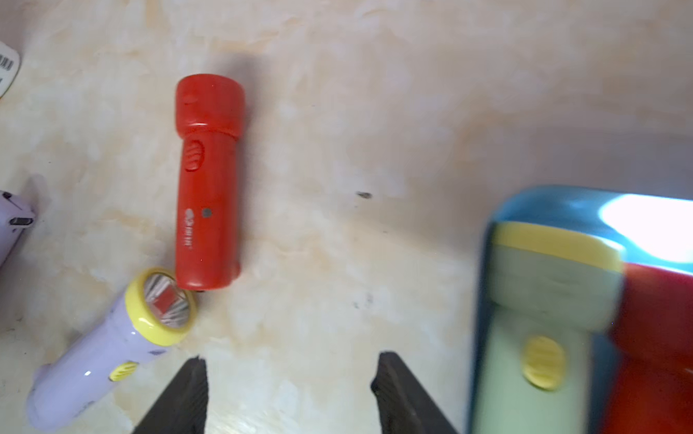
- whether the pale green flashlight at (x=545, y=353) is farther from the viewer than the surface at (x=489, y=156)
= No.
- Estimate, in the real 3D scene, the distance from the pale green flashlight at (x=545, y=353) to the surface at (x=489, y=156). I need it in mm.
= 96
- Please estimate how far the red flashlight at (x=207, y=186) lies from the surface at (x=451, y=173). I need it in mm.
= 144
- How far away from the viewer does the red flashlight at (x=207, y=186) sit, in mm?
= 202
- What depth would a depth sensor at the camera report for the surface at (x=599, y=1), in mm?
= 205
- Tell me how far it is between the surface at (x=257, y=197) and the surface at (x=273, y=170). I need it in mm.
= 20
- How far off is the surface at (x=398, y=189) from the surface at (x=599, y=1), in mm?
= 144
